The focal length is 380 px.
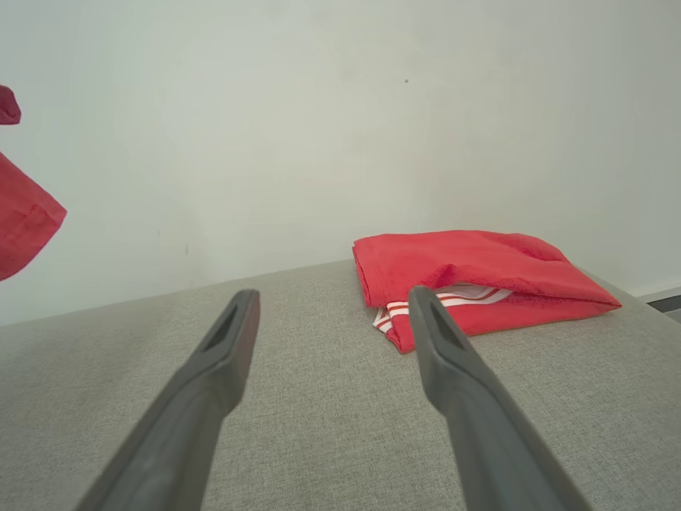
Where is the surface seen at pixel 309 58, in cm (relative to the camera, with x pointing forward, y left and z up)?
(54.7, 4.2, 27.5)

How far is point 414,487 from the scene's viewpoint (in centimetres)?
18.7

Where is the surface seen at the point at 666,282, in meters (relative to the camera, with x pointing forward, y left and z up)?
(0.764, -0.699, -0.055)

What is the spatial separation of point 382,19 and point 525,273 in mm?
421

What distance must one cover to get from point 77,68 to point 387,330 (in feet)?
1.773

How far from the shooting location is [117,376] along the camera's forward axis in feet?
0.957

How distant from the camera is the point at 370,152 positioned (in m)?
0.598

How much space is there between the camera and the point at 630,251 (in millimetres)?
726

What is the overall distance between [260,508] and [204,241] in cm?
48.5

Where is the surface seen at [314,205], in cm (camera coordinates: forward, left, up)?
(61.4, 4.1, 8.0)

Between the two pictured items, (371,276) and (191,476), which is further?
(371,276)

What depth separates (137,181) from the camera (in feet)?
1.867

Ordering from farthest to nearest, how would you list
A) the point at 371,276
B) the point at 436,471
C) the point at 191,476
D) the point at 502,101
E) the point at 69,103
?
the point at 502,101 → the point at 69,103 → the point at 371,276 → the point at 436,471 → the point at 191,476

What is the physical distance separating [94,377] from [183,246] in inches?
13.32

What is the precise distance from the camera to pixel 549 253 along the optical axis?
373mm

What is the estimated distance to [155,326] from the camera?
36.3 centimetres

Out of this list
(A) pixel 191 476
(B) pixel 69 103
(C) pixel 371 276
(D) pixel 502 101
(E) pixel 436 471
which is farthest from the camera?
(D) pixel 502 101

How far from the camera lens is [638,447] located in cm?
19.4

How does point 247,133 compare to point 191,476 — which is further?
point 247,133

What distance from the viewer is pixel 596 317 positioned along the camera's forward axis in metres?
0.309

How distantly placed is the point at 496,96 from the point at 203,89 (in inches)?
17.23

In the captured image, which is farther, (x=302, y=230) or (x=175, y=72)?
(x=302, y=230)

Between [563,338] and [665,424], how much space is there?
90 mm
